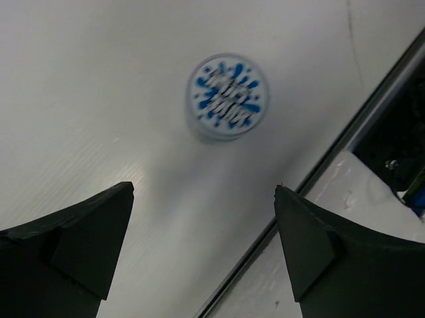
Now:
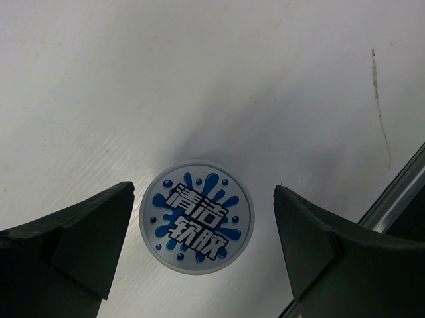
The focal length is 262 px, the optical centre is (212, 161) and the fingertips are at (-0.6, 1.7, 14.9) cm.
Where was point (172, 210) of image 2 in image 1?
[210, 89]
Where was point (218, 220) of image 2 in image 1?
[244, 98]
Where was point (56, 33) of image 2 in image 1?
out of view
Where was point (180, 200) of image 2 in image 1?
[216, 82]
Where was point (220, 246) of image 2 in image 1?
[246, 117]
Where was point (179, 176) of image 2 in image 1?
[215, 64]
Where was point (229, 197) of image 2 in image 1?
[252, 80]
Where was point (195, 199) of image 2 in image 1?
[227, 81]
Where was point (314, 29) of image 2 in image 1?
out of view
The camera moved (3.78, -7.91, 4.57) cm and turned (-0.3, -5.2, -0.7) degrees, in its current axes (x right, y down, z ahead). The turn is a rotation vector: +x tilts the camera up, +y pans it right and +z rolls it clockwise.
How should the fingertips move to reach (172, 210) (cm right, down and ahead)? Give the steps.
Match in image 1: (210, 89)
Lens distortion: small
Corrected for the turn = (210, 89) rotated by (0.3, 5.2, 0.7) degrees = (235, 87)
Parallax in y = 87 - 210 = -123 px
Pixels from centre = 87 - 161 = -74 px
Depth = (focal length * move down - pixels from centre * move ahead) / parallax = (262 * (-7.91) - (-74) * 4.57) / (-123) = (-2072.42 - (-338.18)) / (-123) = -1734.24 / (-123) = 14.1 cm
Right of the camera = (x - centre x) * depth / focal length = (172 - 212) * 14.1 / 262 = -2.2 cm
Down from the camera = (y - centre y) * depth / focal length = (210 - 161) * 14.1 / 262 = 2.6 cm
Offset = (right, down, depth) - fingertips = (-2.2, 2.6, 14.1) - (-0.6, 1.7, 14.9) = (-1.6, 0.9, -0.8) cm
Is that point where the fingertips would close? yes
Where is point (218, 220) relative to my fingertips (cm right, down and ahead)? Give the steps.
Match in image 1: (244, 98)
Lens distortion: small
Corrected for the turn = (244, 98) rotated by (0.3, 5.2, 0.7) degrees = (269, 96)
Parallax in y = 96 - 220 = -124 px
Pixels from centre = 96 - 161 = -65 px
Depth = (focal length * move down - pixels from centre * move ahead) / parallax = (262 * (-7.91) - (-65) * 4.57) / (-124) = (-2072.42 - (-297.05)) / (-124) = -1775.37 / (-124) = 14.3 cm
Right of the camera = (x - centre x) * depth / focal length = (218 - 212) * 14.3 / 262 = 0.3 cm
Down from the camera = (y - centre y) * depth / focal length = (220 - 161) * 14.3 / 262 = 3.2 cm
Offset = (right, down, depth) - fingertips = (0.3, 3.2, 14.3) - (-0.6, 1.7, 14.9) = (0.9, 1.5, -0.6) cm
Is that point where the fingertips would close? yes
